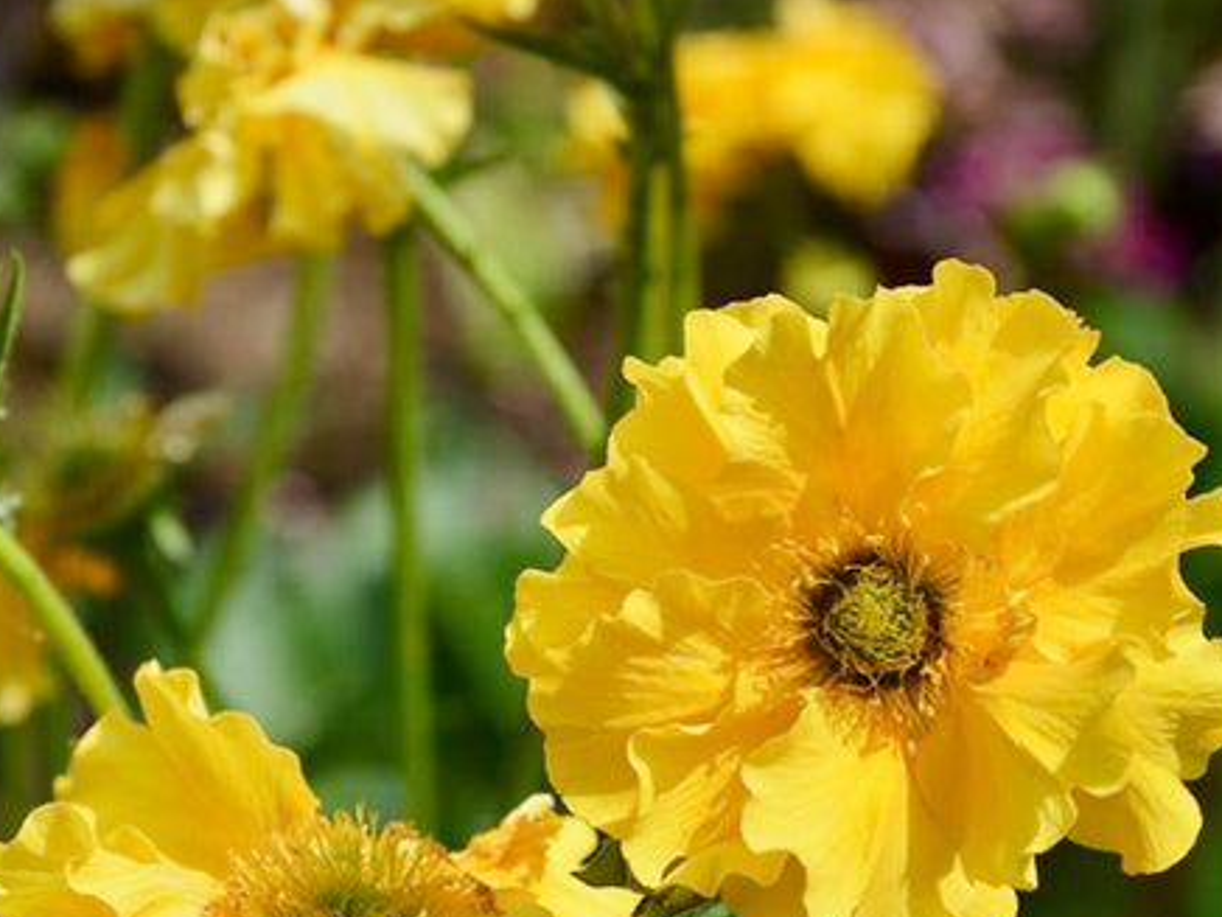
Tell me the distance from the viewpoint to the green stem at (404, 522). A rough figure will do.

The depth is 12 in.

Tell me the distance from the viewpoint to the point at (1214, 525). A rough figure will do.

The depth is 9 in.

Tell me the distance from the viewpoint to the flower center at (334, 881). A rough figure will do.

The depth is 9 in.

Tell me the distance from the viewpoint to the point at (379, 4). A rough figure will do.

The depth is 12 in.

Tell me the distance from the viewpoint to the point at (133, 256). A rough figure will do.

The depth is 12 in.

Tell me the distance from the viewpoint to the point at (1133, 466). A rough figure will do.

The depth is 9 in.

